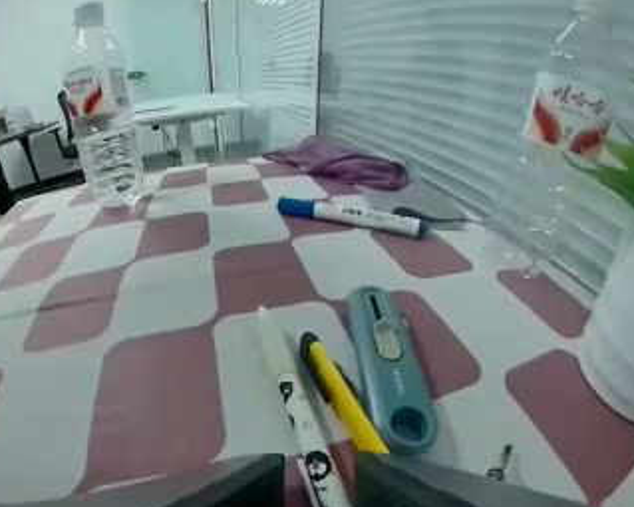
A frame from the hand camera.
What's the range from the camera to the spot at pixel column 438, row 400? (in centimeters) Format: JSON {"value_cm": 12.9}
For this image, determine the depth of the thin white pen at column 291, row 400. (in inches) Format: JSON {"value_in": 4.8}
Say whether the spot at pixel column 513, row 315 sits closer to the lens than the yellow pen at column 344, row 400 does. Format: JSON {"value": false}
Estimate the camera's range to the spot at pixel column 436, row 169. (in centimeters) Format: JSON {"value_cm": 43.2}
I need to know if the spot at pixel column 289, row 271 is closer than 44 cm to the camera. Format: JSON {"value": true}
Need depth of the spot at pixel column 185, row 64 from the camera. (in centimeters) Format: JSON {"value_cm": 281.6}
